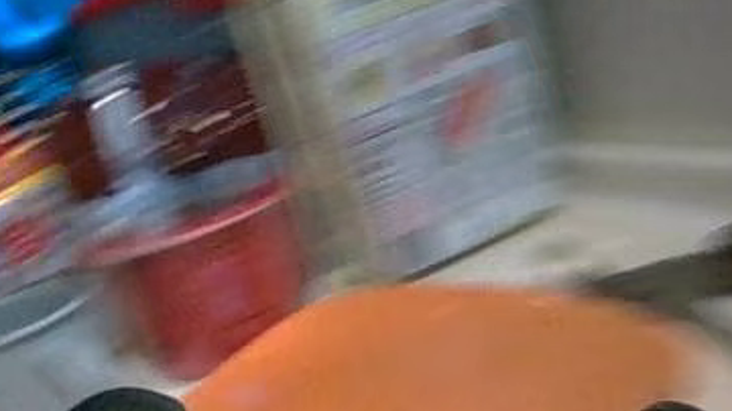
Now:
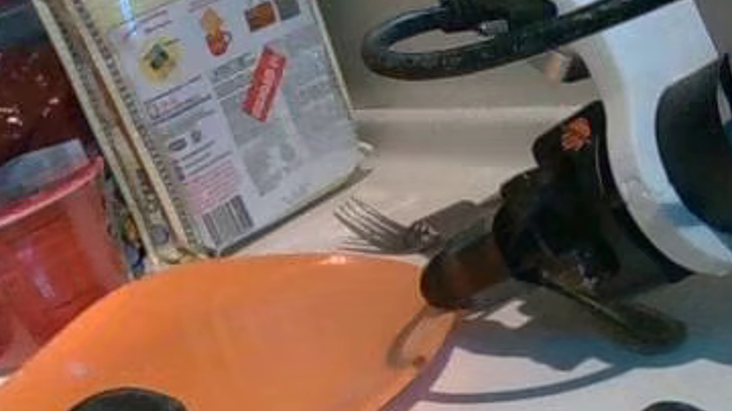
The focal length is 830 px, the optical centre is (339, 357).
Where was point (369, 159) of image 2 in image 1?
[569, 194]
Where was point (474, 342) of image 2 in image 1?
out of view
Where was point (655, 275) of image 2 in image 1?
moved
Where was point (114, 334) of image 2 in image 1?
[293, 355]
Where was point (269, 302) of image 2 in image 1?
[459, 339]
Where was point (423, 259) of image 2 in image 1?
[634, 310]
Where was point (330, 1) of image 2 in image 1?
[541, 28]
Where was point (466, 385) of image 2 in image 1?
out of view
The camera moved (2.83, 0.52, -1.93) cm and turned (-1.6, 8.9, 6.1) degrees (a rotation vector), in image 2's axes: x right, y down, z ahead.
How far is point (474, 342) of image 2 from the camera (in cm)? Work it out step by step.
In image 1: out of view, so can't triangulate
Estimated depth ≈ 30.8 cm
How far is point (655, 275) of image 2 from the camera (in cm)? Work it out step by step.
In image 1: it moved, so can't triangulate
Estimated depth ≈ 23.9 cm
